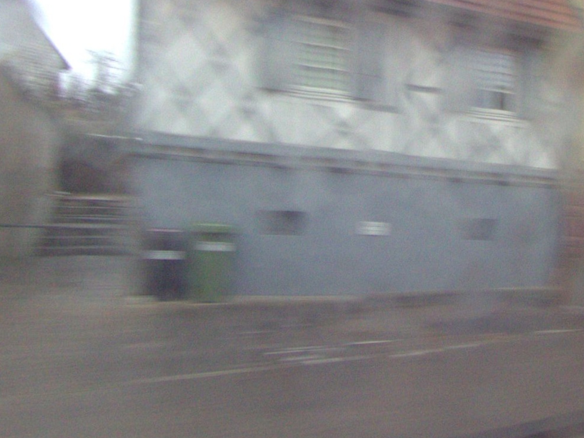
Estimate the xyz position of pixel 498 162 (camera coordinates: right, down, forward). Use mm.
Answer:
(3566, -944, 9654)

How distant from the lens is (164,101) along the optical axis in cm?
852

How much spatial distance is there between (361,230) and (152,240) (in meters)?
3.15

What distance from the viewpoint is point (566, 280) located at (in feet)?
31.9

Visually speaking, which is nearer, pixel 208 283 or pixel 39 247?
pixel 208 283

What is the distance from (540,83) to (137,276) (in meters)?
7.22

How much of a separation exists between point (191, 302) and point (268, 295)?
4.02 ft

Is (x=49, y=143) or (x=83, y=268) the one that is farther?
(x=49, y=143)

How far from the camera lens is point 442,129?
9.41 meters

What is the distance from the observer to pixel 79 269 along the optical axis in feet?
33.7

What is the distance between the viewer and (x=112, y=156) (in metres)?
21.7

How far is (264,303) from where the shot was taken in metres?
8.23

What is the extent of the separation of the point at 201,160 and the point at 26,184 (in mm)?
6216

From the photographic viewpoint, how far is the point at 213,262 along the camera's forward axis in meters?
8.19

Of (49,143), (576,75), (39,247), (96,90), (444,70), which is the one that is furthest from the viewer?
(96,90)

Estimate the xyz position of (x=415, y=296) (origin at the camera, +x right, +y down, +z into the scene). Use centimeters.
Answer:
(190, 115, 883)

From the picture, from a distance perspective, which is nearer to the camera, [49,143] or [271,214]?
[271,214]

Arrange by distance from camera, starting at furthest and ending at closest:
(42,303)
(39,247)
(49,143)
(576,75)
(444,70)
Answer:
(49,143) → (39,247) → (576,75) → (444,70) → (42,303)

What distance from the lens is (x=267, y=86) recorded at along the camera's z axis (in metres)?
8.75

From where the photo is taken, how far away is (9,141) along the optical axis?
11.5 meters

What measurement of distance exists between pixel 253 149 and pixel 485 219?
4.17m

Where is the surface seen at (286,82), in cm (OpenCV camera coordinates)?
(-6, -199, 891)

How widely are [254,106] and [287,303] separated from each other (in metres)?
2.82
